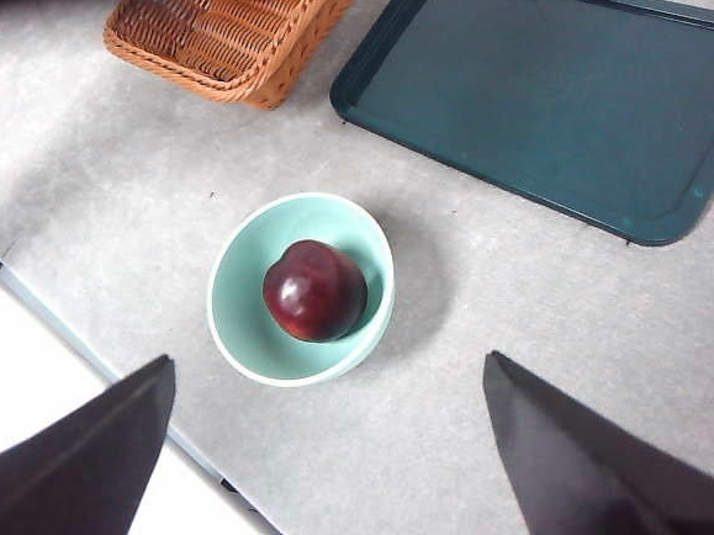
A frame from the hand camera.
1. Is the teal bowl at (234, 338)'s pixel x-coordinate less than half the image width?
yes
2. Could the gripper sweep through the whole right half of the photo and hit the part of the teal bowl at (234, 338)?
no
